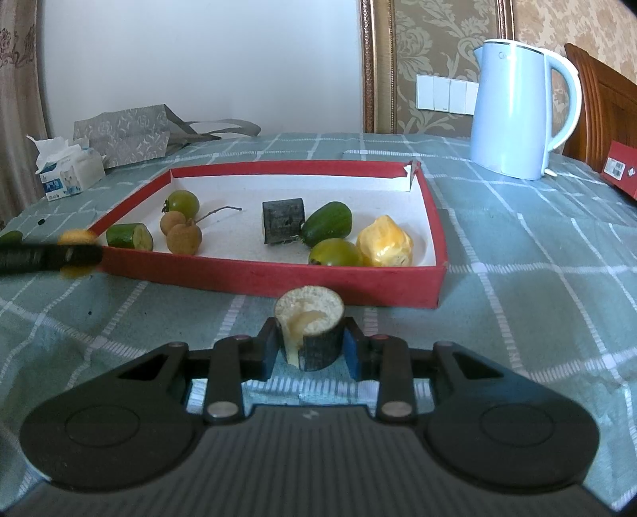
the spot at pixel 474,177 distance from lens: 15 inches
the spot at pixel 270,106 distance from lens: 30 inches
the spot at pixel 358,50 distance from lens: 26 inches
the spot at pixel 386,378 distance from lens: 3 inches
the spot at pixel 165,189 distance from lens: 14 inches
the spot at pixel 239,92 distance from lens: 29 inches
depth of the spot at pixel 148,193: 13 inches
